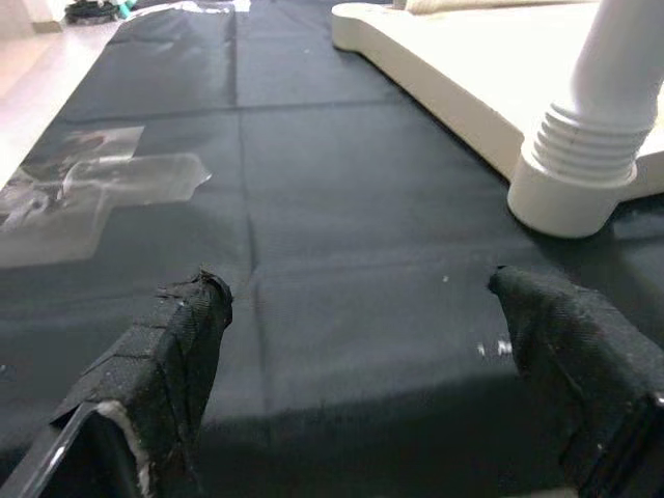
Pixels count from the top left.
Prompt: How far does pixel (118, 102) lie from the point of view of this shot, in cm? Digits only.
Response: 35.1

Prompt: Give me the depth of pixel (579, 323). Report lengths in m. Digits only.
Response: 0.072

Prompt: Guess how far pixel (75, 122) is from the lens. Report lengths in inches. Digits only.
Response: 12.6

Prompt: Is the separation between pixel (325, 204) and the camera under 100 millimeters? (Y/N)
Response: N

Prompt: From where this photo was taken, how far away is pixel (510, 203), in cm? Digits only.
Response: 23.8

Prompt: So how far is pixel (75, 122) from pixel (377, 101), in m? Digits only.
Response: 0.240

